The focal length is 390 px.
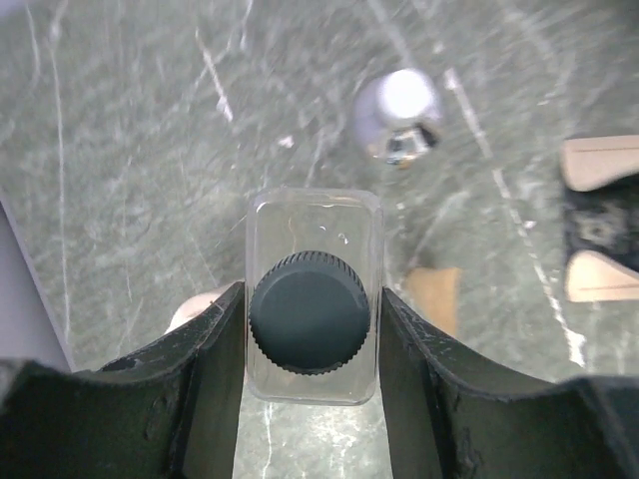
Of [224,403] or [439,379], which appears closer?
[439,379]

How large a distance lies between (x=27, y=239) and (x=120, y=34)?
0.25 m

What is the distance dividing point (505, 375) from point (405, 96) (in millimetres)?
202

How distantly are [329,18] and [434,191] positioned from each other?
0.21 meters

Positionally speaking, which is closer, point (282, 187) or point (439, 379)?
point (439, 379)

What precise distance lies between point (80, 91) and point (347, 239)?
17.25 inches

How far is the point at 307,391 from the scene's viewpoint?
0.434 ft

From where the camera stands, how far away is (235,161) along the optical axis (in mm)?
417

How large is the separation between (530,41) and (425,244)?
22.8 centimetres

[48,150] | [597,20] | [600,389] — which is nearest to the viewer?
[600,389]

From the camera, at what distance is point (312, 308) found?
0.11 m

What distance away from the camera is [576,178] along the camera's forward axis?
378mm

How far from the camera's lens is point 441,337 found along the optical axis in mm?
92

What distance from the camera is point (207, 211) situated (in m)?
0.42

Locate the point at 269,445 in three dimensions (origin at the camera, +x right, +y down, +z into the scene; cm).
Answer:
(-5.3, 22.0, 42.0)

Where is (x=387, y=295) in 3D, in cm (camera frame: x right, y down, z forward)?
(2.2, 1.7, 12.5)

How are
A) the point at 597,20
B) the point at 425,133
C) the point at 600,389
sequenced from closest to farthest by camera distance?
the point at 600,389 → the point at 425,133 → the point at 597,20

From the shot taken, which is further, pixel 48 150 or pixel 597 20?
pixel 48 150

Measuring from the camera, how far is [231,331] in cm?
10.6

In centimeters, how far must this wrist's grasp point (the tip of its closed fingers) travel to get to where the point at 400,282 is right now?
26.8

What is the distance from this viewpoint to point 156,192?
425 mm

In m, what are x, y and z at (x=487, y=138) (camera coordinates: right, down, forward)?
(0.171, -0.105, 0.392)

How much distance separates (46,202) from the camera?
0.44m

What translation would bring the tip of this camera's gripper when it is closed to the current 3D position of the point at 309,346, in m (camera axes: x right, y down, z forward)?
(-0.004, 0.012, -0.035)

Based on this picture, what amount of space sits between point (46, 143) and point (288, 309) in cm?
45.8

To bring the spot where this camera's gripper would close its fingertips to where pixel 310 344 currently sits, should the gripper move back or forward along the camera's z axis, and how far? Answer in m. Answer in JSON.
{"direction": "back", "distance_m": 0.035}

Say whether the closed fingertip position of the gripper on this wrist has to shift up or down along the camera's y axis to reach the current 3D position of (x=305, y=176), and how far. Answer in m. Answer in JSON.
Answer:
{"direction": "up", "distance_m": 0.088}
